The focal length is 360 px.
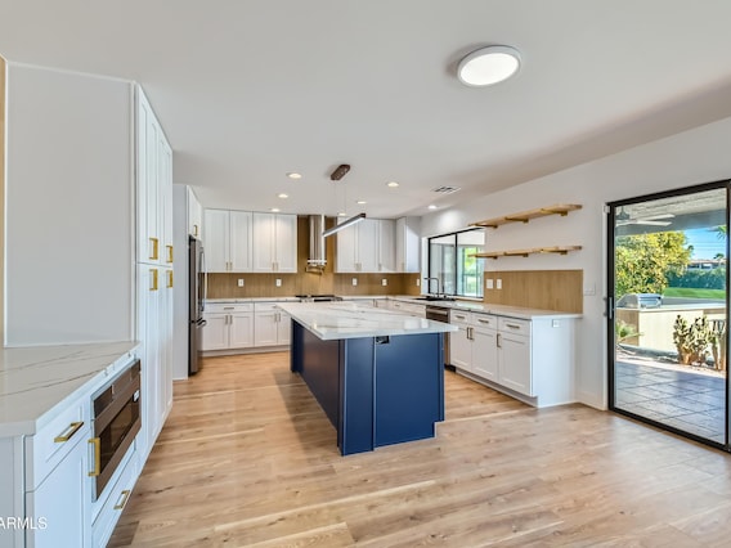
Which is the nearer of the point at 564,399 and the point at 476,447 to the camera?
the point at 476,447

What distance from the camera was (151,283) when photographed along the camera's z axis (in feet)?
8.11

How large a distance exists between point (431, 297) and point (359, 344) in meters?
3.55

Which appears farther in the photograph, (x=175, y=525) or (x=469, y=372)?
(x=469, y=372)

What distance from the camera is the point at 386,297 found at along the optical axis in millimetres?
6626

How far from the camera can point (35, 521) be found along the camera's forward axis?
105cm

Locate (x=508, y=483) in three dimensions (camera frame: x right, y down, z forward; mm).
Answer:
(888, 1295, 2234)

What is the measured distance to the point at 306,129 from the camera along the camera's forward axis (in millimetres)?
2835

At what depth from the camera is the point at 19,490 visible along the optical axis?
40.6 inches

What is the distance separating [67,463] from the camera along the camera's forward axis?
125 centimetres

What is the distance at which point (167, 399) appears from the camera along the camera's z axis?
3.24m

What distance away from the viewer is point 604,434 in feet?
9.62

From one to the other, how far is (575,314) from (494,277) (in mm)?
1379

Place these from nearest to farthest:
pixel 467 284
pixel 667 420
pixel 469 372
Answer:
pixel 667 420 < pixel 469 372 < pixel 467 284

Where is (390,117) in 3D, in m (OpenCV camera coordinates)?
(0.18, -1.13, 2.62)

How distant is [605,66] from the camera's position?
1963 mm

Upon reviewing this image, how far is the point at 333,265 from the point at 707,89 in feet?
18.2

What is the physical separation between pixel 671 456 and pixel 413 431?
1818 mm

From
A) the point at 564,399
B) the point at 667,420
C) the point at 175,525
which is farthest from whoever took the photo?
the point at 564,399

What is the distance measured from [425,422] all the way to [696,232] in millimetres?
2636

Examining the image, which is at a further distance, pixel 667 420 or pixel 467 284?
pixel 467 284

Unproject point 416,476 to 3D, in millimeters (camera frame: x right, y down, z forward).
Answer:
(325, 1296, 2312)

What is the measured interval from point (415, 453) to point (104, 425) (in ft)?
6.36
